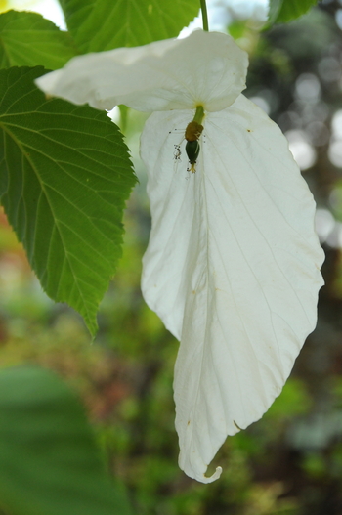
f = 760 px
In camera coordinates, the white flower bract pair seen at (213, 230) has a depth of 30 cm.
